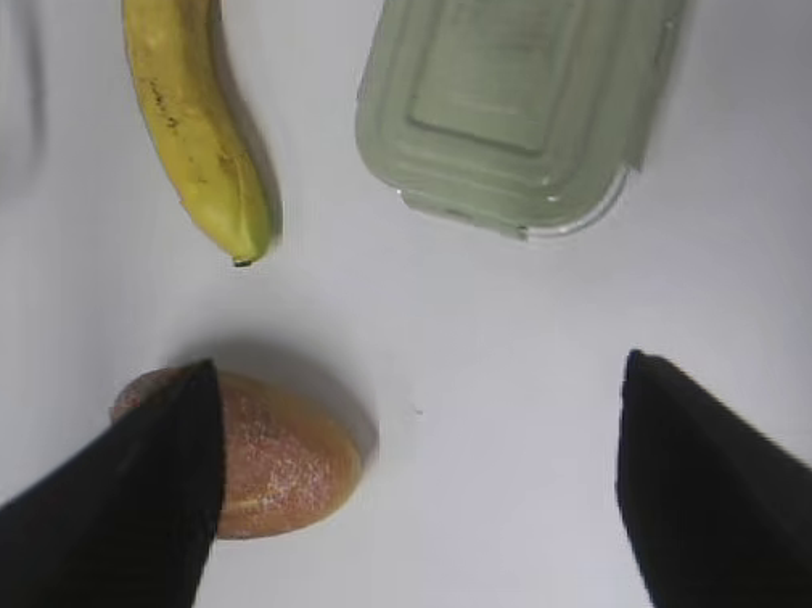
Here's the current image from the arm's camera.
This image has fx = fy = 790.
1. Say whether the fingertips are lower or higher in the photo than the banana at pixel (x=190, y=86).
lower
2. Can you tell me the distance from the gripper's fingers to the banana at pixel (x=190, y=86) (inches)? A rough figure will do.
11 in
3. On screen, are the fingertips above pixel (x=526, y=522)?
yes
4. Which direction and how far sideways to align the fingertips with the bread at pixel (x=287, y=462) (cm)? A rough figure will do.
5 cm left
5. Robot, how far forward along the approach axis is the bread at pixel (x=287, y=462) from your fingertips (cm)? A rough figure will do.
14 cm
